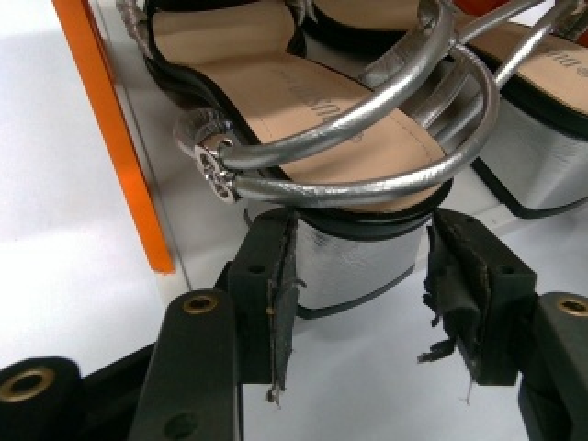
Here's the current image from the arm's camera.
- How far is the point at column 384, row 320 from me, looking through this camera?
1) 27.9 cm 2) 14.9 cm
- 2
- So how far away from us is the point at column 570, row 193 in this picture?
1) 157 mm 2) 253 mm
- 1
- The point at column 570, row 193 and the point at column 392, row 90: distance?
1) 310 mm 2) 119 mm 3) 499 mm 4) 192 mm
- 2
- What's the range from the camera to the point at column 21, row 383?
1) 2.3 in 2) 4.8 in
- 1
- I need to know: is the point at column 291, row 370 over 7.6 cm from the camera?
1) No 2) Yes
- 2
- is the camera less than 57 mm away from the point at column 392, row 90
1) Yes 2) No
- 2
